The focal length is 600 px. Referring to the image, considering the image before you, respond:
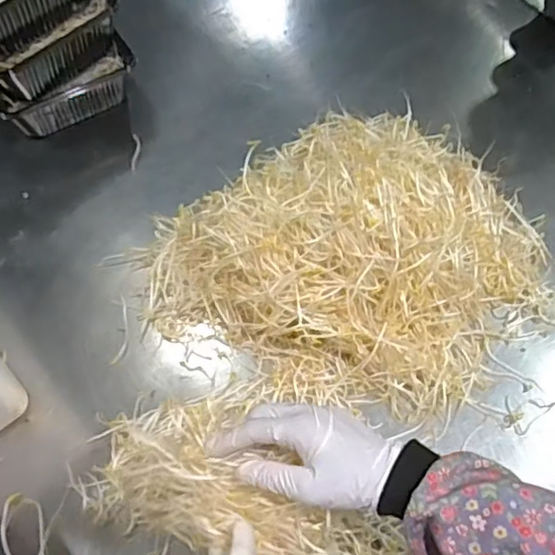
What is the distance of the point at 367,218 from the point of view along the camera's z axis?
633 mm

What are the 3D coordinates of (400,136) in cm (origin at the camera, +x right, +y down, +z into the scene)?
(14.9, -16.5, 74.0)

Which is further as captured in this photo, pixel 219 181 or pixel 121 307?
pixel 219 181

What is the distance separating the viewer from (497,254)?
67.1cm

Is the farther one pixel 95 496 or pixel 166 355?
pixel 166 355

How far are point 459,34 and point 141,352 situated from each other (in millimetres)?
648

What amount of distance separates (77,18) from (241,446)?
541 millimetres

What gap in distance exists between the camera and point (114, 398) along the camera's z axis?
0.64 metres

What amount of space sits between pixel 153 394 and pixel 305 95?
46.9cm

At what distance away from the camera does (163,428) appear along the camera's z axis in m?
0.60

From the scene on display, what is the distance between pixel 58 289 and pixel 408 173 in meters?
0.42

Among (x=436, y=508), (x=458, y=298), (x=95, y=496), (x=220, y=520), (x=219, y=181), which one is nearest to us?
(x=436, y=508)

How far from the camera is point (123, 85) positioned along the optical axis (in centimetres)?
83.8

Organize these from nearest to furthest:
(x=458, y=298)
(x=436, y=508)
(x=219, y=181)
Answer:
1. (x=436, y=508)
2. (x=458, y=298)
3. (x=219, y=181)

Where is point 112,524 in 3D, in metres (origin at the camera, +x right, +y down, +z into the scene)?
(-0.160, 0.241, 0.570)

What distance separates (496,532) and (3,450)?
490mm

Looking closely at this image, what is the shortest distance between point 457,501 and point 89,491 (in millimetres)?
376

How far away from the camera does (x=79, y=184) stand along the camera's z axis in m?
0.79

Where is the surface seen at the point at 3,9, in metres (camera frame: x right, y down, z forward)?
(-0.277, -0.268, 0.672)

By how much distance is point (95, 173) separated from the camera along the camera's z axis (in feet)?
2.62

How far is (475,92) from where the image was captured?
0.84m

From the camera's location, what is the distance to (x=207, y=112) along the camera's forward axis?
83.2 cm
